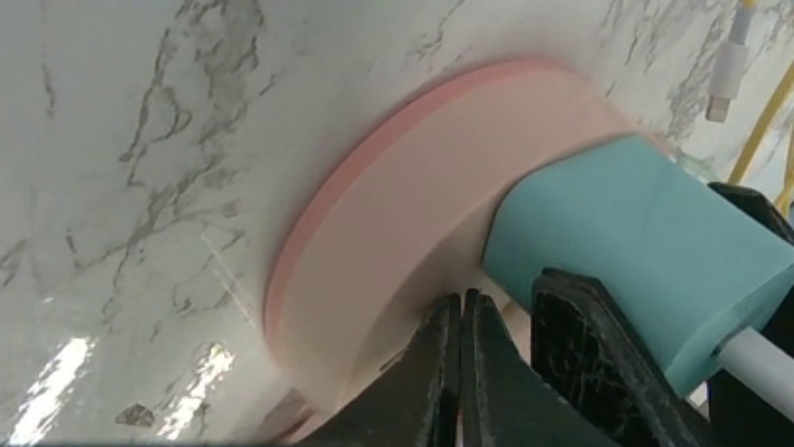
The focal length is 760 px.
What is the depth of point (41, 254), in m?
0.117
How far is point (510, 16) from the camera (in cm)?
15.5
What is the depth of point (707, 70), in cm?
23.1
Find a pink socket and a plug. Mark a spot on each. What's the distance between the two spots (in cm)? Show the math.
Pink socket: at (399, 229), depth: about 14.2 cm
Plug: at (641, 252), depth: about 13.0 cm
Difference across the image: about 4.3 cm
Depth difference = 14.2 - 13.0 = 1.2 cm
Total distance = sqrt(difference across the image^2 + depth difference^2) = sqrt(4.3^2 + 1.2^2) = 4.5 cm
